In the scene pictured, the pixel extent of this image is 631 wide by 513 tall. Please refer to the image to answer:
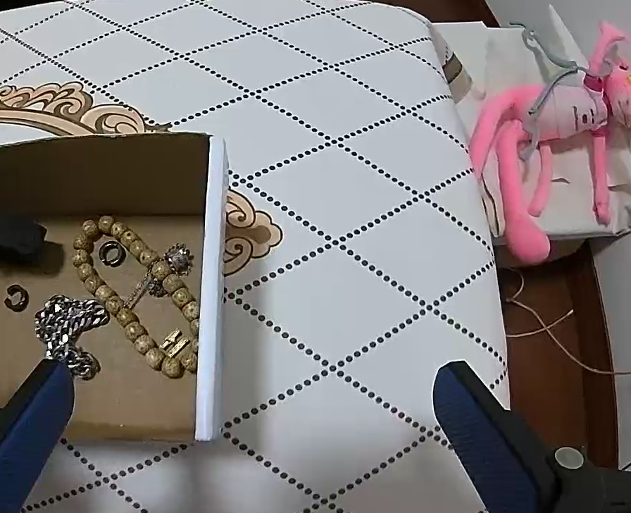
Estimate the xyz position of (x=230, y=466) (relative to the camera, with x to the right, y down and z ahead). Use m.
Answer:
(-0.037, 0.099, 0.185)

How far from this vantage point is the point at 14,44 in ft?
0.84

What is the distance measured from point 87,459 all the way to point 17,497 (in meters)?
0.13

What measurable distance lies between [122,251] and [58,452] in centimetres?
11.1

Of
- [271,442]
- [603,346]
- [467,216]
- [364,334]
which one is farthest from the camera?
[603,346]

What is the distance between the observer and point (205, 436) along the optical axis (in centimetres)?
12.4

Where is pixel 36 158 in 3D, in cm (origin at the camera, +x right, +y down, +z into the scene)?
(-12.4, -4.4, 16.2)

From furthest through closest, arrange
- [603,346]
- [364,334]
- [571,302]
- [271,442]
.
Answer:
[571,302] → [603,346] → [364,334] → [271,442]

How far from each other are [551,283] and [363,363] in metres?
0.68

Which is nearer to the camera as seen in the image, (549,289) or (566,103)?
(566,103)

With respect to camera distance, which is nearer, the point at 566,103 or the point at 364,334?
the point at 364,334

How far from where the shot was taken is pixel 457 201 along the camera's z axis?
257mm

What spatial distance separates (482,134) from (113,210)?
0.53 m

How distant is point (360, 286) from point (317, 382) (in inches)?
2.17

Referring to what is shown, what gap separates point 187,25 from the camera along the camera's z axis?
0.28 meters

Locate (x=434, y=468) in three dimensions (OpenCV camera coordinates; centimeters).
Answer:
(6.4, 10.8, 19.8)

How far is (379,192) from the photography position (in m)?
0.25

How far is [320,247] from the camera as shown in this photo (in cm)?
23.2

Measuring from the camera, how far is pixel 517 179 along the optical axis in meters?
0.55

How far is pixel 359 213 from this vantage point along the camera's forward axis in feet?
0.80

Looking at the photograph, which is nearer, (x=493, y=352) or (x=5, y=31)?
(x=493, y=352)

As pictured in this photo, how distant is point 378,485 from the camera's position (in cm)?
19.2

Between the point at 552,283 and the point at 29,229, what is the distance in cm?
82.5
